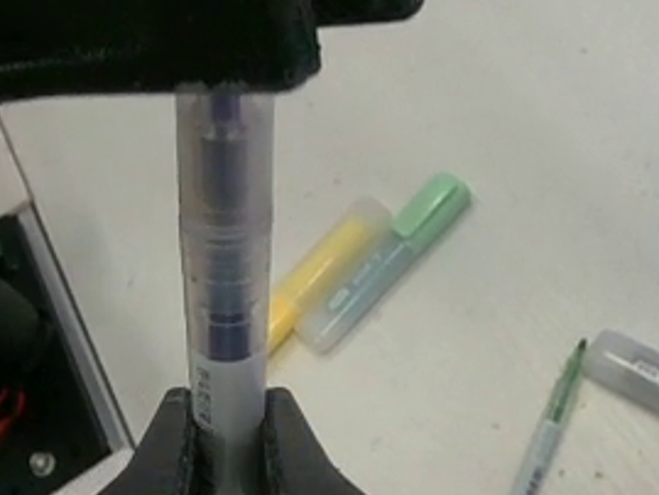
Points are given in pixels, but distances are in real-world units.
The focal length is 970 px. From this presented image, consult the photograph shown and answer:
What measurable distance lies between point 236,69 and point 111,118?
1.931ft

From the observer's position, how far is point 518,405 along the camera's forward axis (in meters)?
0.46

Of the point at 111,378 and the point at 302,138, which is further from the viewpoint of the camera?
the point at 302,138

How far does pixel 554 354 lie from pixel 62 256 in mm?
308

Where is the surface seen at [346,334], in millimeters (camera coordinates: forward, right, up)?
(502, 8, -45)

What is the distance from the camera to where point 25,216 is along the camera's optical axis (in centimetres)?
62.0

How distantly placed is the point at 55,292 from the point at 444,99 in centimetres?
25.9

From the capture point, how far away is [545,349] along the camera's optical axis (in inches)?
18.37

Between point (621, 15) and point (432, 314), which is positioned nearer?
point (432, 314)

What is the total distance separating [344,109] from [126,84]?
1.645 feet

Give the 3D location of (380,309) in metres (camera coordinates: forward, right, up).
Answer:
(0.506, 0.026, -0.033)

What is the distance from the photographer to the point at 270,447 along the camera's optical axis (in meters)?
0.11

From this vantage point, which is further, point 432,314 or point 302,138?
point 302,138

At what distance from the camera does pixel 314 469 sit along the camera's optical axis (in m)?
0.10

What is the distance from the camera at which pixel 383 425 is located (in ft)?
1.55

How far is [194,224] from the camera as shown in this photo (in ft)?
0.35

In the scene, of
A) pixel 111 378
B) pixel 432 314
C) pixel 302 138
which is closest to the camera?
pixel 432 314

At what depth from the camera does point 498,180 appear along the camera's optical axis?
0.52m

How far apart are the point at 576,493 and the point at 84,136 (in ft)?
1.30

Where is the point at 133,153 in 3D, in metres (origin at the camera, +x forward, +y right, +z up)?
(0.623, -0.128, 0.061)

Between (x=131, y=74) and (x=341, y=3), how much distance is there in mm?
24

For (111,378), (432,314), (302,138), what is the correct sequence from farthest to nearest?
(302,138), (111,378), (432,314)

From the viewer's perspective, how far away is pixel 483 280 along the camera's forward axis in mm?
495
